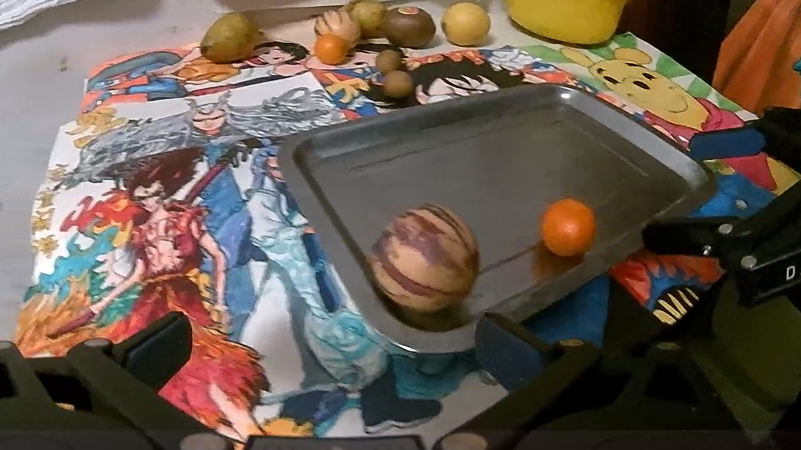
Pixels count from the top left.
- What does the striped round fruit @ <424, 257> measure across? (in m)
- 0.049 metres wide.
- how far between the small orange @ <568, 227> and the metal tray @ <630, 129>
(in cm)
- My estimate is 19.2 centimetres.
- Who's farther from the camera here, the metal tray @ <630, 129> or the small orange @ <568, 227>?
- The metal tray.
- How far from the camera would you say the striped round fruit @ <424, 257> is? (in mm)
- The depth is 184 millimetres.
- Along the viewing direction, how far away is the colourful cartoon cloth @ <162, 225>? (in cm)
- It's 26.5 centimetres away.
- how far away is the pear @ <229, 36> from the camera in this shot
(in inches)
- I'd say 18.0 inches.
